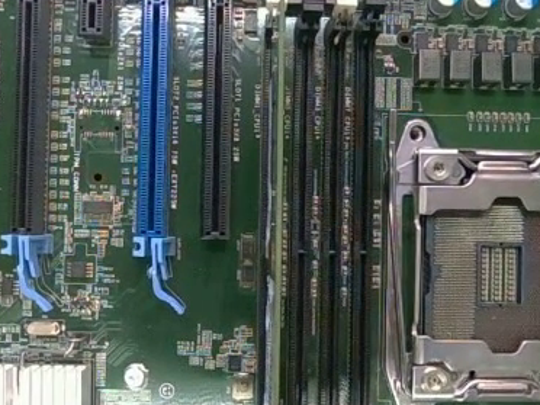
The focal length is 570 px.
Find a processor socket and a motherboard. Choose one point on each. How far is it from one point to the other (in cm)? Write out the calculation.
Processor socket: at (502, 298), depth: about 19.4 cm
Motherboard: at (183, 160), depth: about 19.4 cm
Offset across the image: about 11.8 cm
Depth offset = 19.4 - 19.4 = 0.0 cm
Distance = sqrt(offset across the image^2 + depth offset^2) = sqrt(11.8^2 + 0.0^2) = 11.8 cm
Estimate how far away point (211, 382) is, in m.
0.192
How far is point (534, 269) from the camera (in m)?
0.193
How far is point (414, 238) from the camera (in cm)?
19.3
